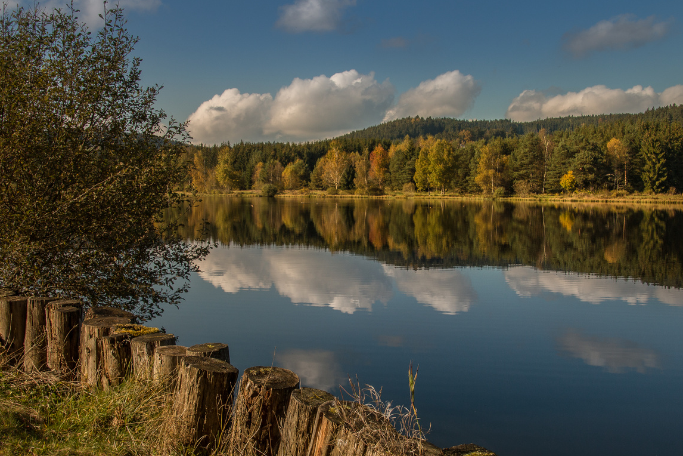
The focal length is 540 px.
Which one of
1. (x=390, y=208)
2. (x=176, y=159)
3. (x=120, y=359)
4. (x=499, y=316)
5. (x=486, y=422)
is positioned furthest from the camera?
(x=390, y=208)

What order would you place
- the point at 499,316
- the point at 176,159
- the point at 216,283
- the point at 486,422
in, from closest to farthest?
the point at 486,422 → the point at 176,159 → the point at 499,316 → the point at 216,283

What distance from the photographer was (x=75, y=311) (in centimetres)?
667

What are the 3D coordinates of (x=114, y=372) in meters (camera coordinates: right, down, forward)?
(-2.54, 1.61, 6.04)

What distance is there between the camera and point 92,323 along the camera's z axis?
20.8ft

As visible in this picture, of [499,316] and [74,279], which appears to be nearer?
[74,279]

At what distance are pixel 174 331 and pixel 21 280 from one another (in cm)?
553

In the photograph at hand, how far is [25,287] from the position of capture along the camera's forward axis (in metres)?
8.80

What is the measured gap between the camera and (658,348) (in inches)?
490

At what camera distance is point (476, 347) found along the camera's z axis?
482 inches

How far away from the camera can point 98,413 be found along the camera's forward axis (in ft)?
18.4

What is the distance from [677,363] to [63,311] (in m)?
11.6

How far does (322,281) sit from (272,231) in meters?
22.2

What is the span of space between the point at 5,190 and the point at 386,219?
47.1m

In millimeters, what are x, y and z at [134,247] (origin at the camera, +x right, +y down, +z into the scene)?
(-3995, 392, 10497)

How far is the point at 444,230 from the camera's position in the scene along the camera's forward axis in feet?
140

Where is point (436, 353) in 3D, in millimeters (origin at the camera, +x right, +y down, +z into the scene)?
(2055, 2715, 11691)

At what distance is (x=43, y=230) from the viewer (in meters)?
9.02

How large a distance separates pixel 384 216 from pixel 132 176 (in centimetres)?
5064

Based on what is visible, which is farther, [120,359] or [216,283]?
[216,283]

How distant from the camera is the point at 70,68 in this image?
31.9 ft

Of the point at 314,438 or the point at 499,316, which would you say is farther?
the point at 499,316

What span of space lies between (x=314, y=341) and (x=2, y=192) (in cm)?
711
